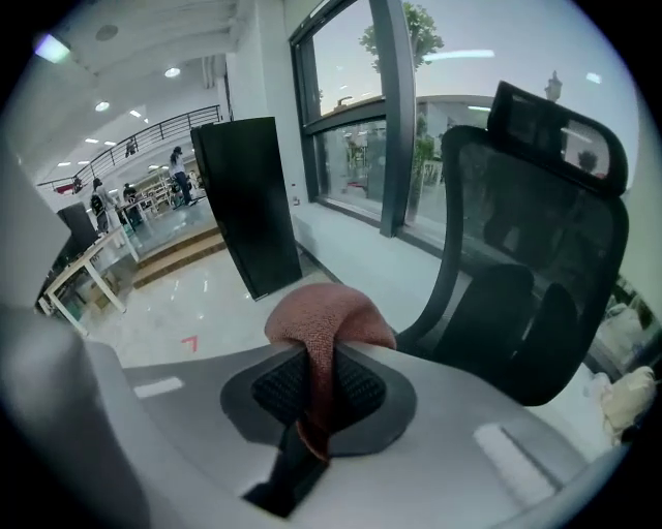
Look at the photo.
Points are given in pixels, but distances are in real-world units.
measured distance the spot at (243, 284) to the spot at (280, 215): 71.7 centimeters
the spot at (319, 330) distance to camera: 8.9 centimeters
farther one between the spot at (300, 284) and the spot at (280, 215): The spot at (300, 284)
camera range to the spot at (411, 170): 65.9 centimeters
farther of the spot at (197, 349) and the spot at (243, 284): The spot at (243, 284)
